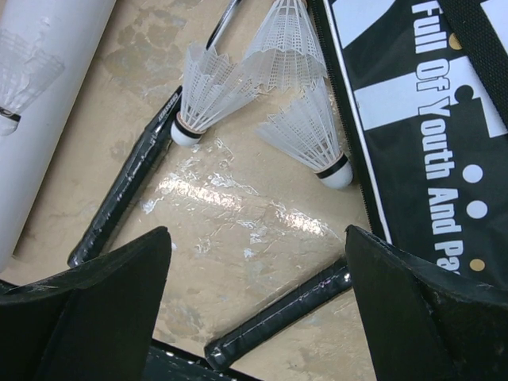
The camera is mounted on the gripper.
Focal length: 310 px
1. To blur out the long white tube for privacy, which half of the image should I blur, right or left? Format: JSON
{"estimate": "left"}
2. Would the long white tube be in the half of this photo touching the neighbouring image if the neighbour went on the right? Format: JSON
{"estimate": "no"}
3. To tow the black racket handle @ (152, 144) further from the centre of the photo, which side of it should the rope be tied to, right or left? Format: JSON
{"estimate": "left"}
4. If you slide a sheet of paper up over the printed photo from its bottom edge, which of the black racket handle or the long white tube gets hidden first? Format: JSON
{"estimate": "the black racket handle"}
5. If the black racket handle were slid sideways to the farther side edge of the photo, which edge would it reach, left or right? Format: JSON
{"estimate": "right"}
